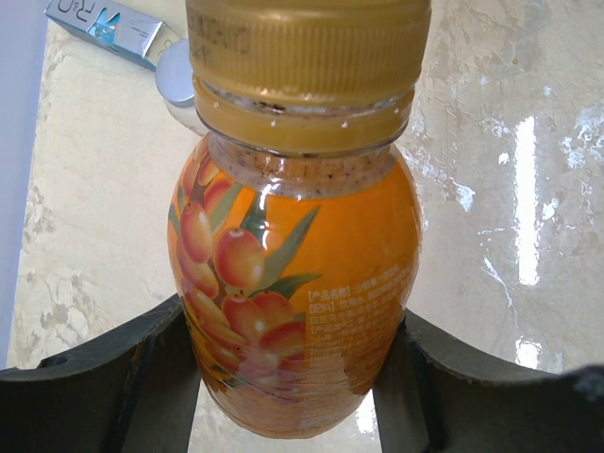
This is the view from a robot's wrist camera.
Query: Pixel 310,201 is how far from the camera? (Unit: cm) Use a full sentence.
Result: In camera coordinates, pixel 310,201 has a depth of 6.4 centimetres.
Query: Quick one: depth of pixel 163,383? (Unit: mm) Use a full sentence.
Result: From where the picture was taken, pixel 163,383 is about 96 millimetres away.
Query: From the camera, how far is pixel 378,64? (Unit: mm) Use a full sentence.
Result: Pixel 378,64 is at a depth of 53 millimetres.
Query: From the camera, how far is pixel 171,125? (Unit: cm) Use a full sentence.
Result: Relative to the camera, pixel 171,125 sits at a depth of 44.4 centimetres.
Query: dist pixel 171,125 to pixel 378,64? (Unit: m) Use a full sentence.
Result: As the crow flies, pixel 171,125 to pixel 378,64 is 0.440 metres.
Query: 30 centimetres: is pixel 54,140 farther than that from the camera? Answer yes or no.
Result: yes
